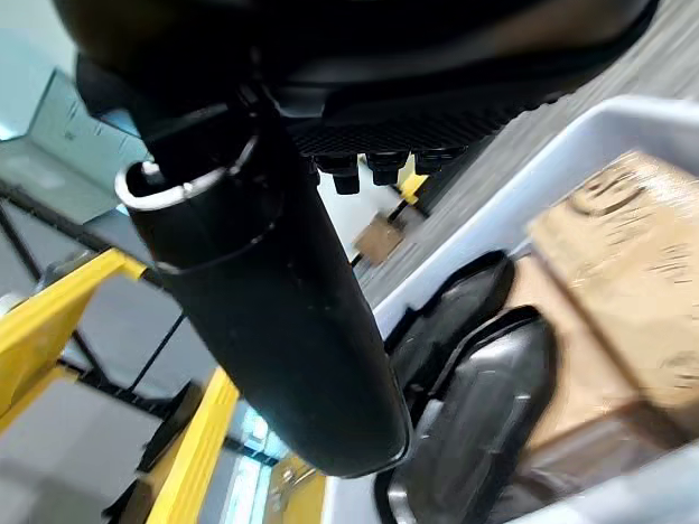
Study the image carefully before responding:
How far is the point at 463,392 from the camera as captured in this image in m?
0.38

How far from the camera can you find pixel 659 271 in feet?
0.90

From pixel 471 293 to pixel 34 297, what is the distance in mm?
821

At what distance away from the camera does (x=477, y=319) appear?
1.445 feet

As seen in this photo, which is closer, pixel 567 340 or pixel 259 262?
pixel 259 262

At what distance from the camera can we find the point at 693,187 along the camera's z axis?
0.957 feet

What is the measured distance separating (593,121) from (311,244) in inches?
20.00

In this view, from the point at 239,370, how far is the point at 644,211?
0.40m

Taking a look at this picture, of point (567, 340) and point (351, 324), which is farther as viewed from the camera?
point (567, 340)

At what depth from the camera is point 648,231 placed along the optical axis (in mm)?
304

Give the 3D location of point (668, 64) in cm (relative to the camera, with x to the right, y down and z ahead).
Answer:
(92.6, -57.4, 98.2)

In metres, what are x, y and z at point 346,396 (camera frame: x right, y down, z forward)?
(-0.001, 0.028, 0.068)

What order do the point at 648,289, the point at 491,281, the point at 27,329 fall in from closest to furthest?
1. the point at 648,289
2. the point at 491,281
3. the point at 27,329

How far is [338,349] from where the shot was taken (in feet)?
0.21

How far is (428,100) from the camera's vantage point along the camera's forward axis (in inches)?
2.13

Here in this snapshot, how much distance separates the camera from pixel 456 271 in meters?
0.53

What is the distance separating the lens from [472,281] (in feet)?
1.60

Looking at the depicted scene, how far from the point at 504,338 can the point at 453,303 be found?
0.11 m

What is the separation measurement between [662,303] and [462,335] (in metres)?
0.22

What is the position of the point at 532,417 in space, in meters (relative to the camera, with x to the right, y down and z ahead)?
(0.172, 0.146, 0.315)

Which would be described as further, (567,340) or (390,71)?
(567,340)

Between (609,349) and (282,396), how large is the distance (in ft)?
1.12

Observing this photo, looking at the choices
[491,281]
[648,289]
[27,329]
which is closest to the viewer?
[648,289]
